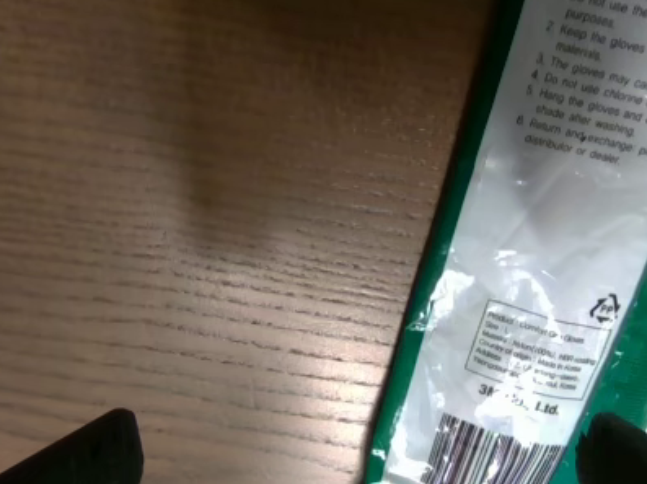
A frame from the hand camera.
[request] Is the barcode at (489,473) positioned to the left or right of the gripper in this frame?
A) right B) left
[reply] A
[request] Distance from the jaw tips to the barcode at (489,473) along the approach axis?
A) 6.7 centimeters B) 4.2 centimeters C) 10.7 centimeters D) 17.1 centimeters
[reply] B
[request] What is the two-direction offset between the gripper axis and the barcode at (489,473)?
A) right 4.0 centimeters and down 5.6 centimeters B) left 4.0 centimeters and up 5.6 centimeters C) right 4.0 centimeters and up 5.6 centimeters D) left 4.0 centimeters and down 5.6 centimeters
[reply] A
